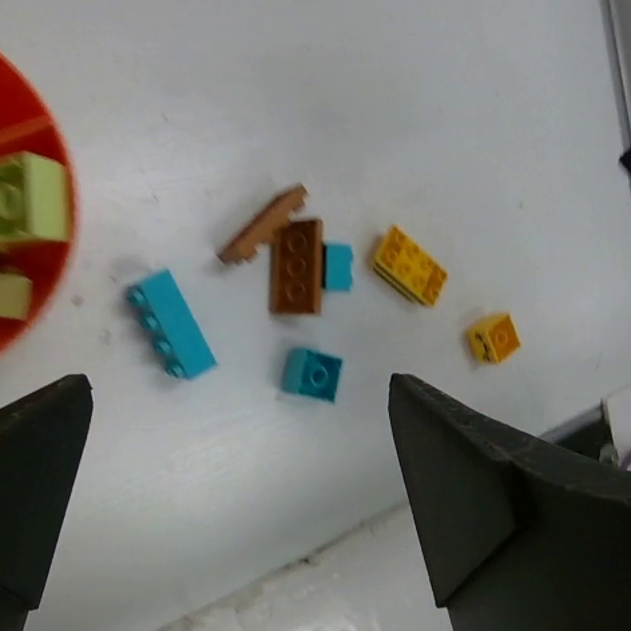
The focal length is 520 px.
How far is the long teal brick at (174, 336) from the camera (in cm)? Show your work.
Actual size ≈ 6.2 cm
Edges: (144, 278), (195, 375)
Size in the image = √((195 − 144)² + (375 − 278)²) = 110 px
Distance from the camera = focal length × actual size ÷ size in the image = 520 × 6.2 ÷ 110 = 29.3 cm
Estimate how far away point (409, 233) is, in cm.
40.9
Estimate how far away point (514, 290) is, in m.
0.461
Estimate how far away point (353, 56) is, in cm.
38.8
